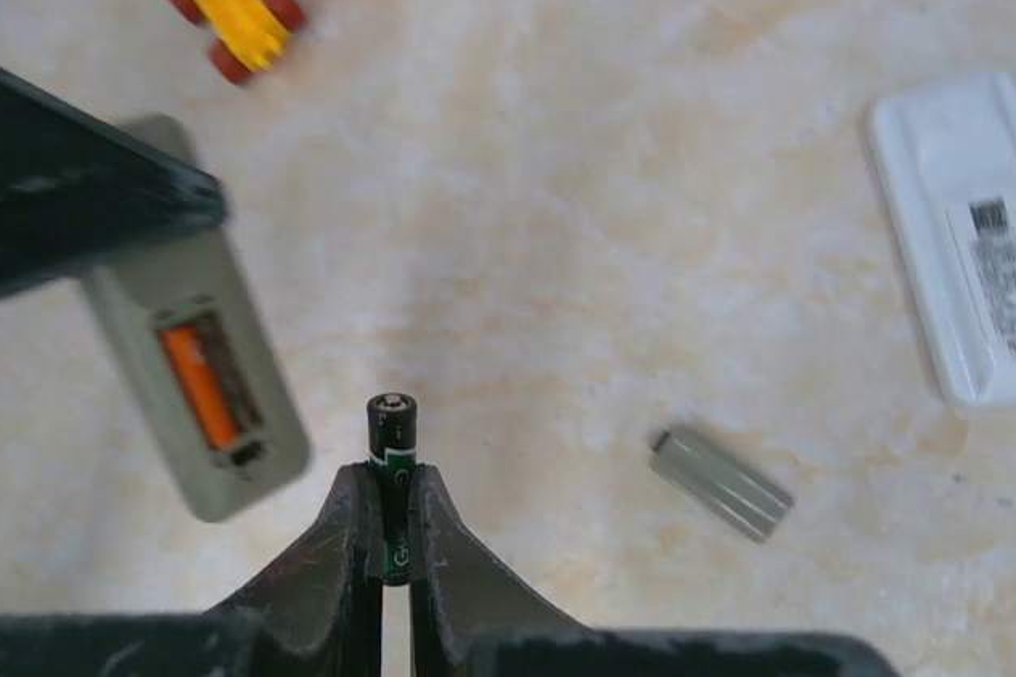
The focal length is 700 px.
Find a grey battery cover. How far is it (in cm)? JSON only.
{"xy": [721, 483], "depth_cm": 29.7}
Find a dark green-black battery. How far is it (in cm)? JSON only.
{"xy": [389, 431], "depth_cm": 13.1}
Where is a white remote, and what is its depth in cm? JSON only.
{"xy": [994, 237], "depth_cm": 25.6}
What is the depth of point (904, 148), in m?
0.277
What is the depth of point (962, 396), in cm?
25.9
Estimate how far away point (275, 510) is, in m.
0.382
